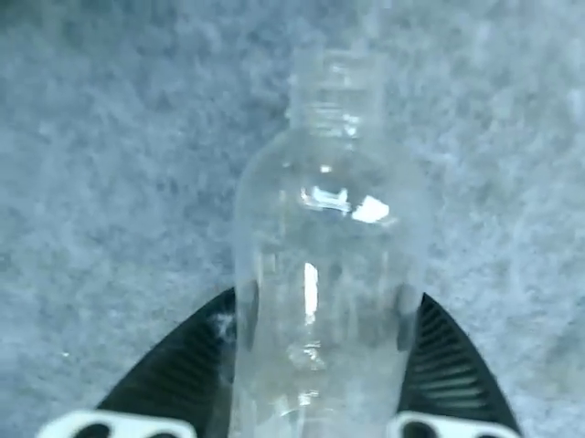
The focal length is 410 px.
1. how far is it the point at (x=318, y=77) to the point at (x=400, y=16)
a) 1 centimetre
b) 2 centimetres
b
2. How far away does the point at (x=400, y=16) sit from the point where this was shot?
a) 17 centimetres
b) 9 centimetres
b
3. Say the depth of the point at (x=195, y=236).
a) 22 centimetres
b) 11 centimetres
b
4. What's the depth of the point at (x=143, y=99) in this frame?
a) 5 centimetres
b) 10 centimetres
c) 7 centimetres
b
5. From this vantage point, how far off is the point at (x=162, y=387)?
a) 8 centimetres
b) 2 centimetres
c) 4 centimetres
a
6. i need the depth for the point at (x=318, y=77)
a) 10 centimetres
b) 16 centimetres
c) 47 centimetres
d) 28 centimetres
a
